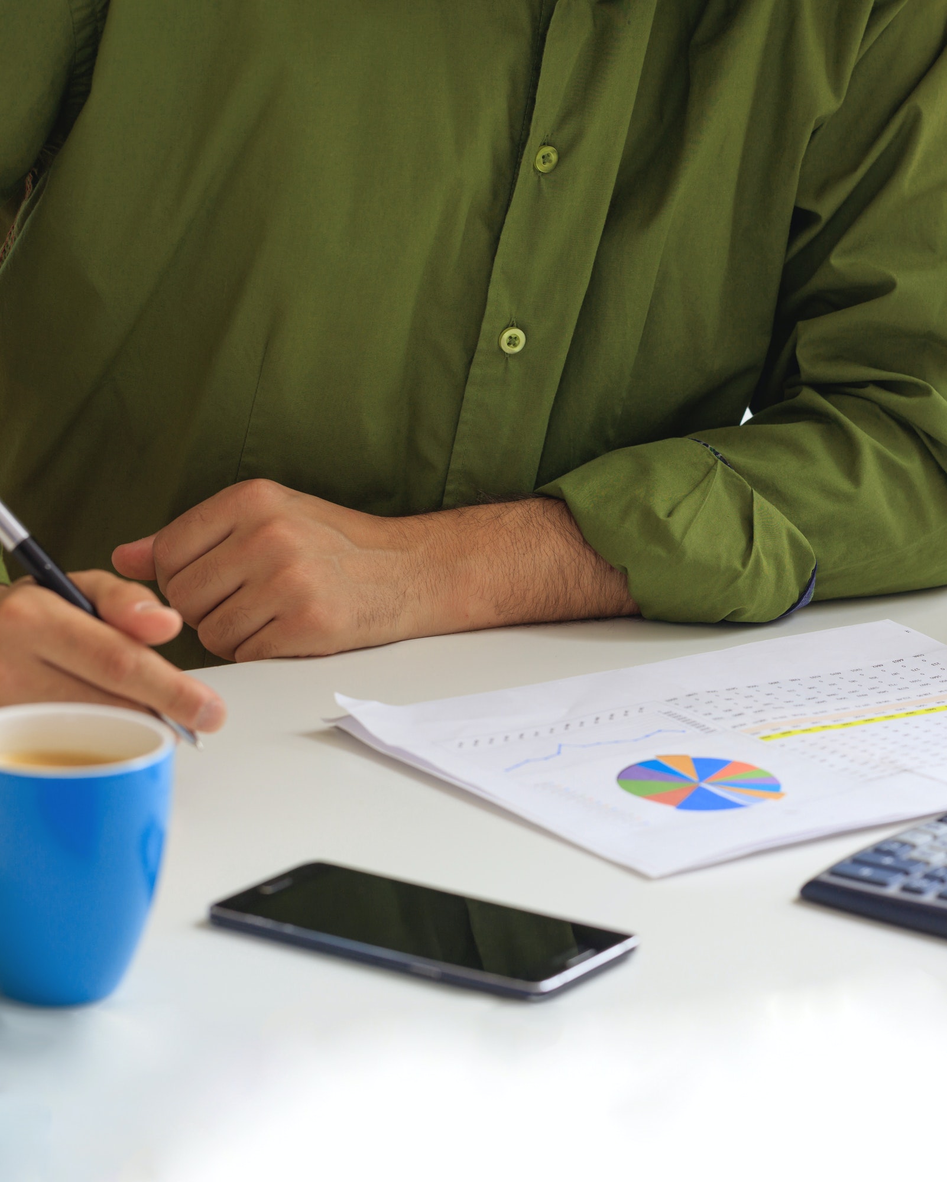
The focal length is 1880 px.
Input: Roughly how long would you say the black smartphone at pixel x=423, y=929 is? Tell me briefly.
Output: Probably 0.122m.
